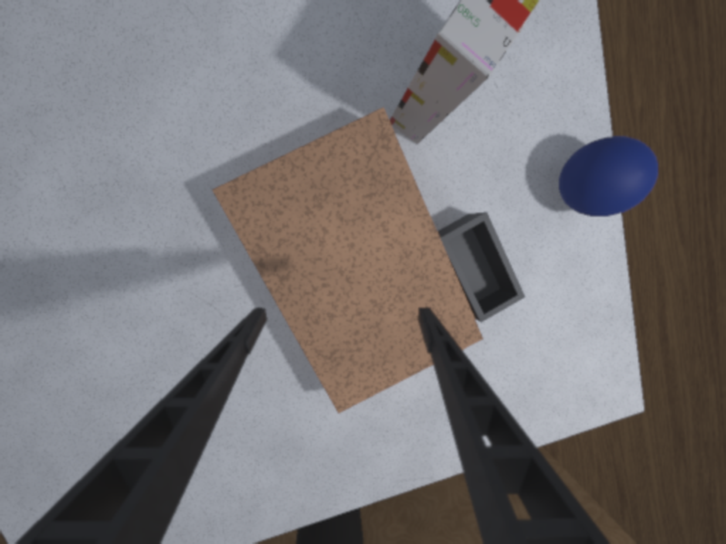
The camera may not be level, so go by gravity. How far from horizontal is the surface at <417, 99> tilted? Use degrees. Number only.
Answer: 90
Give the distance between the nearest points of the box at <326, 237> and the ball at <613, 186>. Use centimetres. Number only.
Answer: 12.3
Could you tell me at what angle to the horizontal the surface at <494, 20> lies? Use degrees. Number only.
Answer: 0
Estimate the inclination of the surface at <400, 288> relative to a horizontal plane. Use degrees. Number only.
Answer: 0
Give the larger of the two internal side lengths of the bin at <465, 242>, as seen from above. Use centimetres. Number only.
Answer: 7.5
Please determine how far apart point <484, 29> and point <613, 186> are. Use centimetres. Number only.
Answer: 17.1
